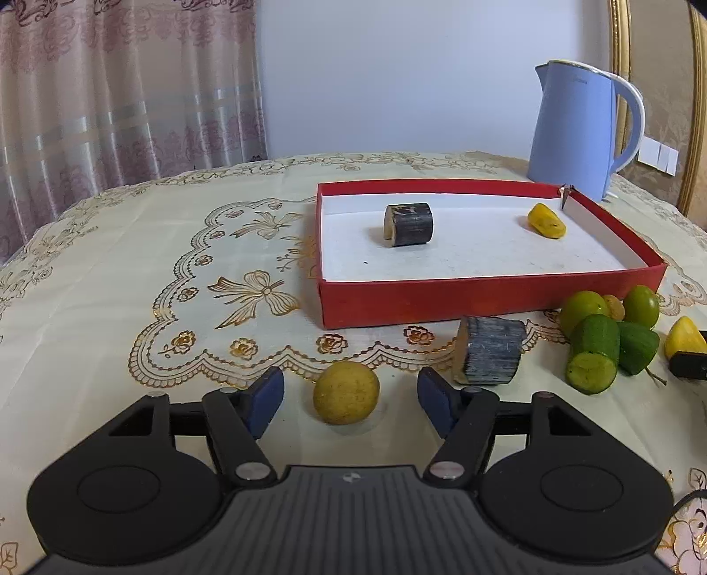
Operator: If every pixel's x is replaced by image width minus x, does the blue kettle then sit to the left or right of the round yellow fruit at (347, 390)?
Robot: left
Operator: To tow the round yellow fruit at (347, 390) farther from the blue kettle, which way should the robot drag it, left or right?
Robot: left
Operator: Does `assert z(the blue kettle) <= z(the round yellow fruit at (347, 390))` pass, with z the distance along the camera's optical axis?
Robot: no
